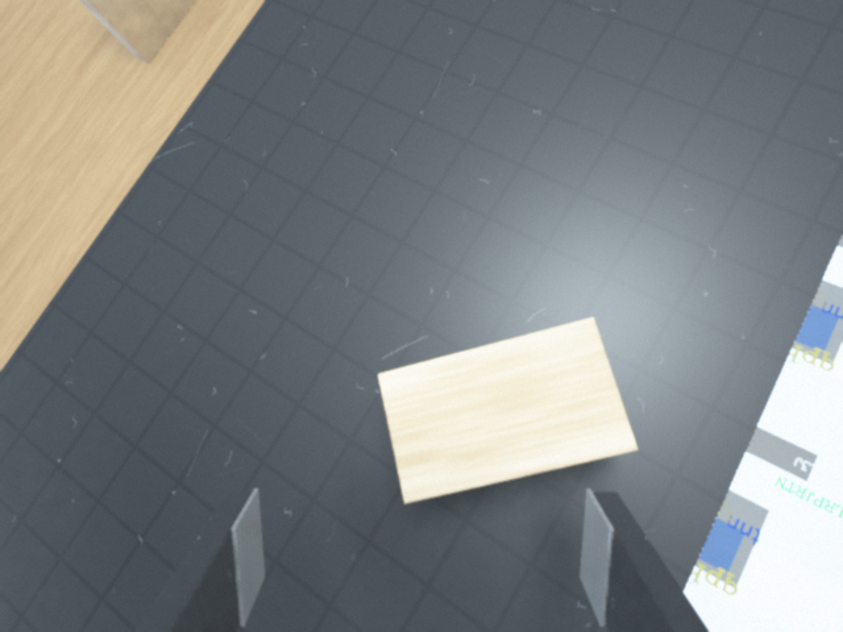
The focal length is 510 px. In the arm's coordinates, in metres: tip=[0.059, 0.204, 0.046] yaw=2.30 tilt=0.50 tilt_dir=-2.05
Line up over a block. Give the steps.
Block: pixel (505, 411)
Spot straight below the gripper: (446, 511)
Offset right in the image: about 0.020 m
Offset up in the image: about 0.029 m
Image right, in the arm's axes = (cos(yaw), sin(yaw)) = (cos(2.30), sin(2.30)) = (-0.666, 0.746)
Image up, in the arm's axes = (-sin(yaw), cos(yaw)) = (-0.746, -0.666)
Move = offset right * image right + offset up * image up = 0.020 * (-0.666, 0.746) + 0.029 * (-0.746, -0.666) = (-0.035, -0.004) m
New position = tip + move = (0.059, 0.204) + (-0.035, -0.004) = (0.024, 0.200) m
Distance to move = sqrt((-0.035)^2 + (-0.004)^2) = 0.035 m
Lined up already (within 0.02 m)? 0.035 >= 0.02, so no
